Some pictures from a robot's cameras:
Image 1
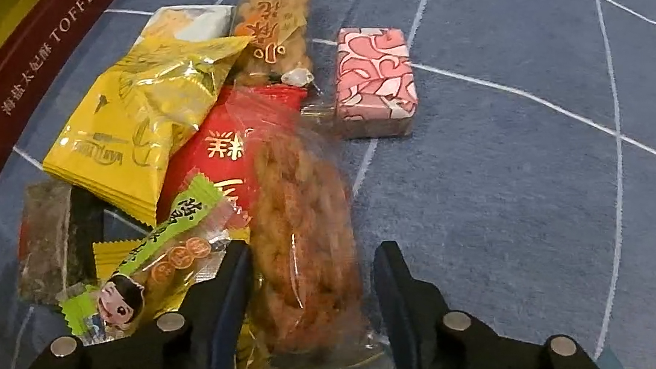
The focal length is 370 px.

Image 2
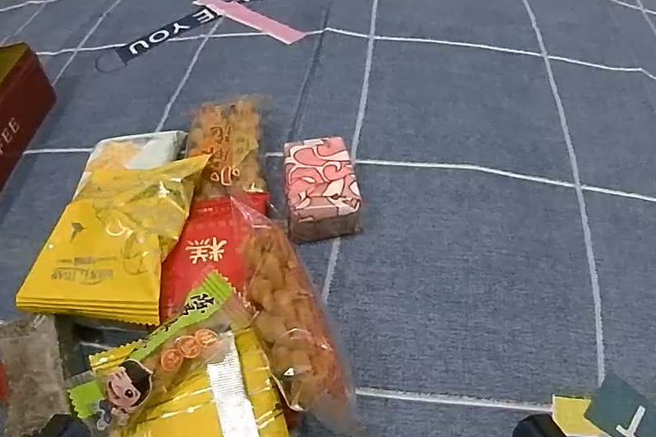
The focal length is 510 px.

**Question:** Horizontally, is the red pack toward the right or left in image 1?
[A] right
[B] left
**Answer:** B

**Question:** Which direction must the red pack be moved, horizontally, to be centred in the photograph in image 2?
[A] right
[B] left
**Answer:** A

